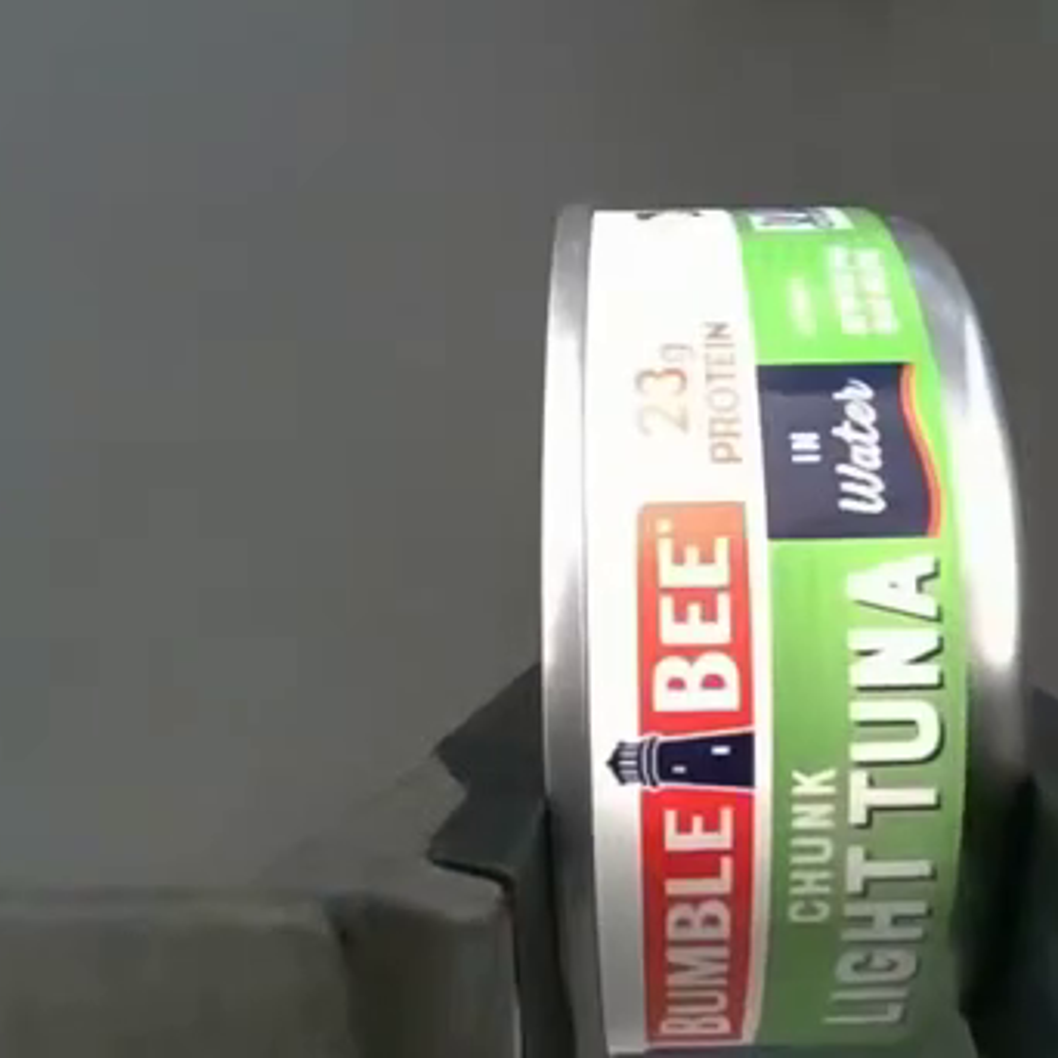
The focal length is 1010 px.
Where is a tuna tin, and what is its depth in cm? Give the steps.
Position in the image: (787, 657)
Opposite edges: (542, 632), (1019, 632)
Size in pixels = 1019 - 542 = 477 px
Actual size ≈ 3.4 cm
Depth = focal length · actual size / size in pixels = 1010 · 3.4 / 477 = 7.2 cm
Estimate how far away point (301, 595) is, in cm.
16.2
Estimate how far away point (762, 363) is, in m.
0.077
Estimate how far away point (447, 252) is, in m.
0.184
